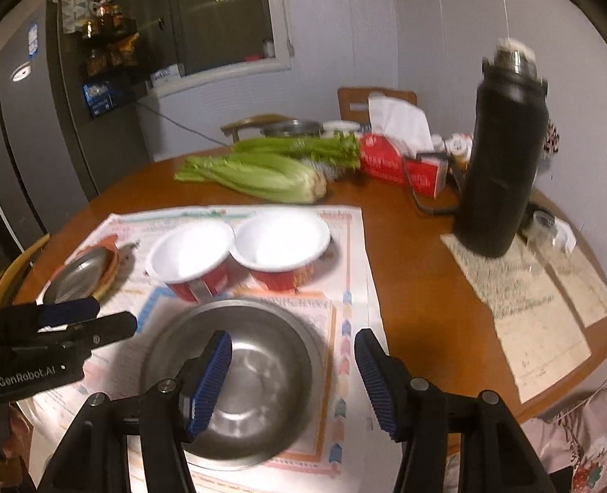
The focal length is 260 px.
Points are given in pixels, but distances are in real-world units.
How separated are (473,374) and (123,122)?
1630mm

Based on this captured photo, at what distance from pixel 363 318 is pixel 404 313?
1.81 inches

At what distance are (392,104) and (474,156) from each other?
0.22 meters

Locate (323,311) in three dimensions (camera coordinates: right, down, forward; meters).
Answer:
(0.020, 0.065, 0.251)

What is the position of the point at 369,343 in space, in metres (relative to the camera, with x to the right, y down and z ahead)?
(0.028, 0.040, 0.100)

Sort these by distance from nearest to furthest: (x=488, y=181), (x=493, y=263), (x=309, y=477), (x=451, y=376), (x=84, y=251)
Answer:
(x=309, y=477) < (x=451, y=376) < (x=488, y=181) < (x=493, y=263) < (x=84, y=251)

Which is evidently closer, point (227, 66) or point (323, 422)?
point (323, 422)

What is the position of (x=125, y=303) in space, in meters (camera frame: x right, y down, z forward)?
(-0.231, 0.069, 0.269)

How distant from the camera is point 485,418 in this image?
1.92 inches

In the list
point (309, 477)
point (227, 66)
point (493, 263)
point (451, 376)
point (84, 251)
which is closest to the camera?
point (309, 477)

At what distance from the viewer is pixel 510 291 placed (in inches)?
9.73

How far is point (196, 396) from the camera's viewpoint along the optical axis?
0.07 metres

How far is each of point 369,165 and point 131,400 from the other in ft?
1.63

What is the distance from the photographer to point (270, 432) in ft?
0.52

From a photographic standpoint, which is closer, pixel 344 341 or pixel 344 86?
pixel 344 341

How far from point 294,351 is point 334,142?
1.115 feet

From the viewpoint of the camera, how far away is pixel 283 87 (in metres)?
1.23

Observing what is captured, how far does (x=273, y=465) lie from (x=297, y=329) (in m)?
0.11

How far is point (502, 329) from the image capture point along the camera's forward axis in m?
0.21

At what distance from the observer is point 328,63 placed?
3.769 ft

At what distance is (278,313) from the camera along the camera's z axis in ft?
0.68

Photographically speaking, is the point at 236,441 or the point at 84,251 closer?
the point at 236,441

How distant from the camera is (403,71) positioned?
1.10m
